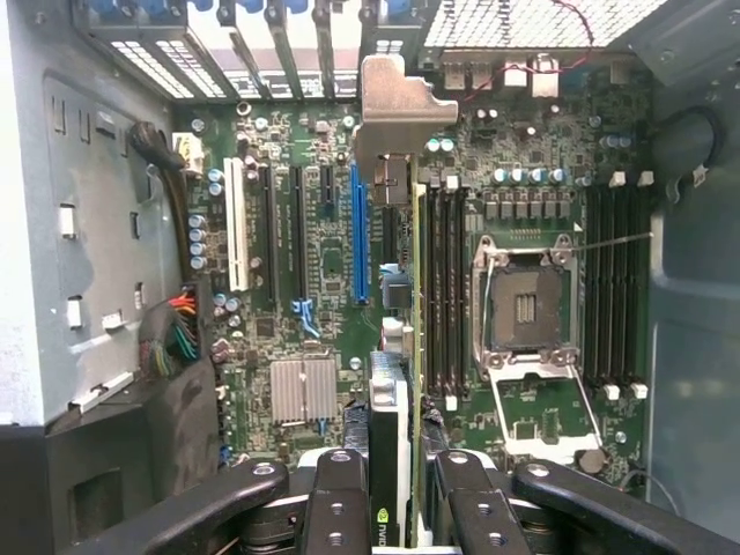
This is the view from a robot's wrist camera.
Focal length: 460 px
Given 5 cm, is the spot at pixel (213, 516) nearer the camera than that?
Answer:
Nope.
Estimate the camera's range to the spot at pixel (326, 171). Tell me briefly.
Answer:
Depth: 29.9 cm.
Depth of the spot at pixel (501, 272) from the viewer? Tell me briefly.
Answer:
31.7 cm from the camera.
Determine whether the spot at pixel (80, 95) or the spot at pixel (504, 326) is closer to the camera. Answer in a sentence.
Answer:
Pretty sure it's the spot at pixel (80, 95).
Which of the two, the spot at pixel (630, 297) or the spot at pixel (735, 348), is further from the camera? Answer in a sentence.
Answer:
My answer is the spot at pixel (630, 297).
